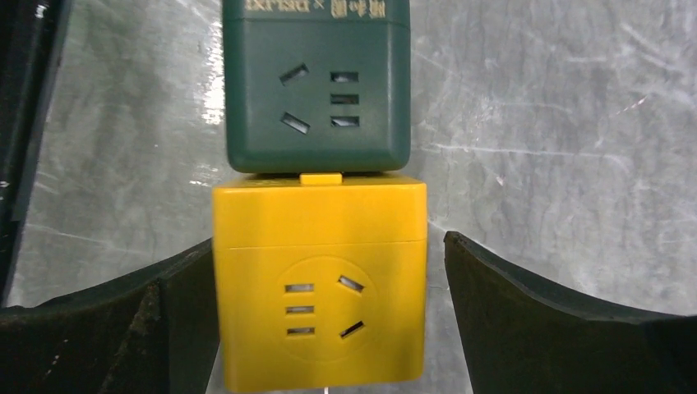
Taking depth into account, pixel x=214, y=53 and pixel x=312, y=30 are 7.7 cm apart.
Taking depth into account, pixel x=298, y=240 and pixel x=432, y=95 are 10.5 cm apart.
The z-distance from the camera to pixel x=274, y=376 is 9.8 cm.
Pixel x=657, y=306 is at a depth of 17.4 cm.
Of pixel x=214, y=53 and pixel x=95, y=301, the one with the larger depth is pixel x=214, y=53.
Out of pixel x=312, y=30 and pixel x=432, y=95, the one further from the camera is pixel x=432, y=95.
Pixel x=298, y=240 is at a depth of 9.5 cm.
